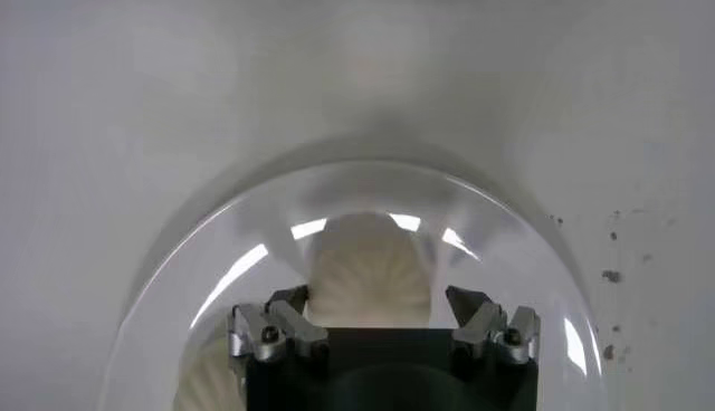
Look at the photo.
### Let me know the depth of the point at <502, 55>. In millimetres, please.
259

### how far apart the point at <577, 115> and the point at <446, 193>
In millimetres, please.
122

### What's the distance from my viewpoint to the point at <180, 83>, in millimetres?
237

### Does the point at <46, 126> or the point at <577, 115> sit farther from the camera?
point at <577, 115>

